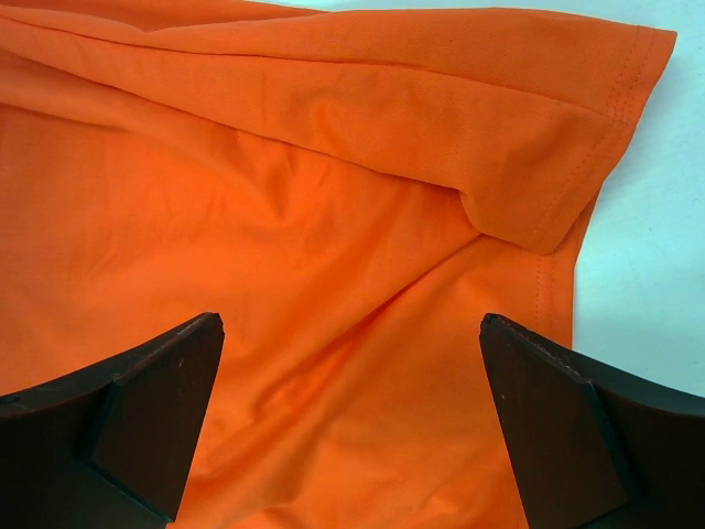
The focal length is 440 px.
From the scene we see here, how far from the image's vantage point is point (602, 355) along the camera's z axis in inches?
8.69

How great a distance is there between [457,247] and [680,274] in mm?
108

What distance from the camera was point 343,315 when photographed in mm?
234

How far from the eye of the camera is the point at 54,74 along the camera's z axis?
0.251 meters

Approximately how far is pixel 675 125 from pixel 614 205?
0.045 metres

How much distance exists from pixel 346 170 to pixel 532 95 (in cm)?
9.5

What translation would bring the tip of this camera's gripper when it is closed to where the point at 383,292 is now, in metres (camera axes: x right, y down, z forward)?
(0.018, -0.005, 0.080)

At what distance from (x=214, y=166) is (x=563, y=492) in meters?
0.218

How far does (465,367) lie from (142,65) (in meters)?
0.235

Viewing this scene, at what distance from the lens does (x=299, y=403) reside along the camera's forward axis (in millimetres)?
247

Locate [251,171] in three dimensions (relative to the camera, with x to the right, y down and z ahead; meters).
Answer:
(-0.053, -0.050, 0.238)

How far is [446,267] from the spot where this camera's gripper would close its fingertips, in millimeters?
93

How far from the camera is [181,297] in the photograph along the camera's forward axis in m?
0.256

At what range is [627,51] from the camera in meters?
0.180

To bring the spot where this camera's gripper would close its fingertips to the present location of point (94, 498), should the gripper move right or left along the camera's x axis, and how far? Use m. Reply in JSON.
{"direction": "left", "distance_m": 0.046}

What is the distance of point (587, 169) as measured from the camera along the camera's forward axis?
190 mm

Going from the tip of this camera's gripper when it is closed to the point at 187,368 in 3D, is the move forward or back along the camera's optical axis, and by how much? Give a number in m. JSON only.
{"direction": "back", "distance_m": 0.029}

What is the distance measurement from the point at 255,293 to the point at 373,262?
7.1 cm

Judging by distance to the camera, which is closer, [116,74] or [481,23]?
[481,23]

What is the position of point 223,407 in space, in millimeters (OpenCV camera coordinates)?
(-73, 84, 250)

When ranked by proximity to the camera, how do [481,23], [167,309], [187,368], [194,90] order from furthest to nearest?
[167,309]
[194,90]
[481,23]
[187,368]

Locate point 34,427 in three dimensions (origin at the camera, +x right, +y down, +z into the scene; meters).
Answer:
(-0.047, 0.025, 0.064)

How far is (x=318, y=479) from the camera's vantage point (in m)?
0.251

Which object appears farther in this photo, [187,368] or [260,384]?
[260,384]

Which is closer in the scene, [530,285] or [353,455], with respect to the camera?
[530,285]

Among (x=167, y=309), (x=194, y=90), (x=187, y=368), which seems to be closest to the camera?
(x=187, y=368)

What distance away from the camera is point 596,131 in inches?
7.25
